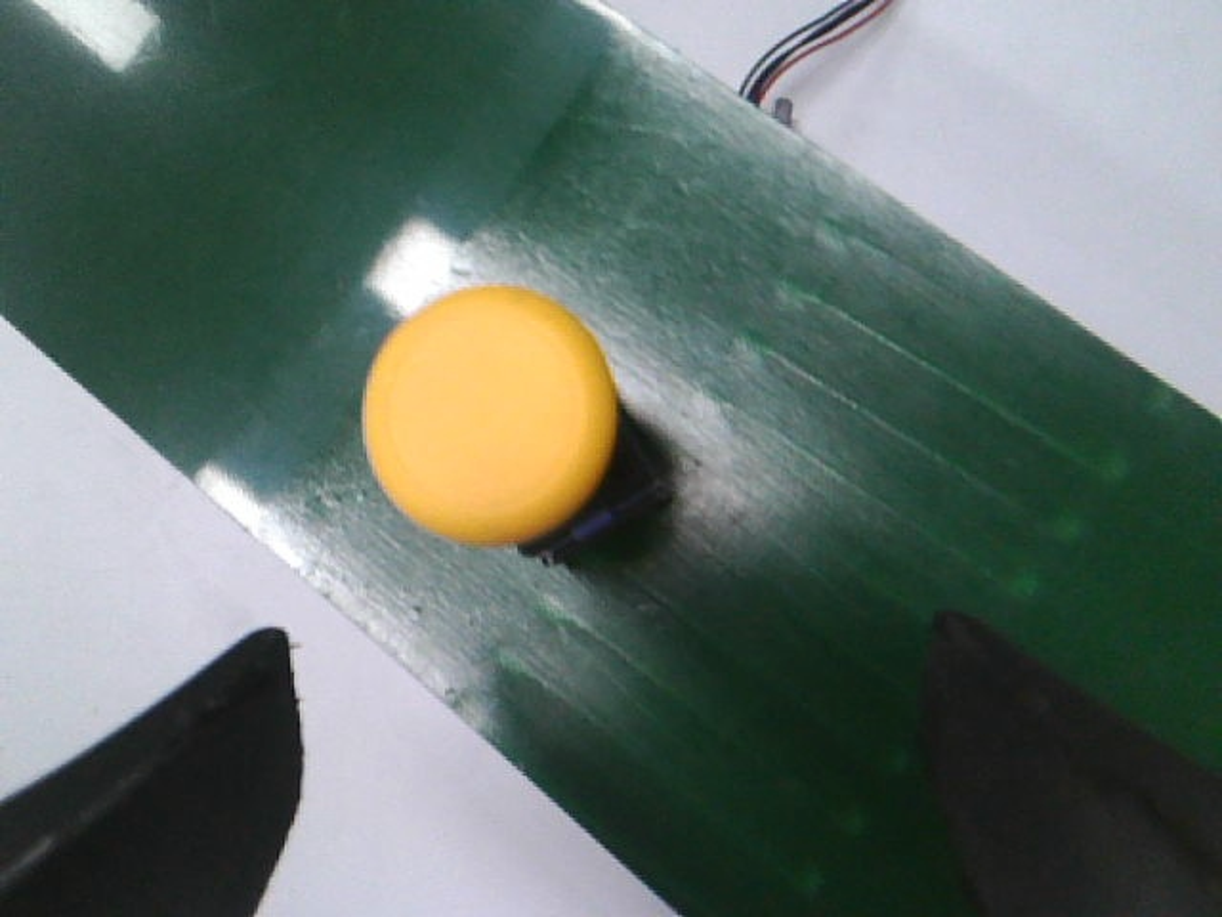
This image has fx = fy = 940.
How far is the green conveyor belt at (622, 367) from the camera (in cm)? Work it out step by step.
Actual size ≈ 14.8 cm
Edge pixels: (415, 675), (783, 130)
Apparent size = √((783 - 415)² + (675 - 130)²) = 658 px
Distance from the camera = focal length · actual size / apparent size = 940 · 14.8 / 658 = 21.1 cm
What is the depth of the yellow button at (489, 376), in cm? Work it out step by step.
Actual size ≈ 3.6 cm
Edge pixels: (489, 287), (489, 543)
Apparent size = 543 - 287 = 256 px
Distance from the camera = focal length · actual size / apparent size = 940 · 3.6 / 256 = 13.2 cm
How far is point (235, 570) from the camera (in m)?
0.293
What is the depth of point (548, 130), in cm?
22.2
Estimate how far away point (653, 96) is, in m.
0.220
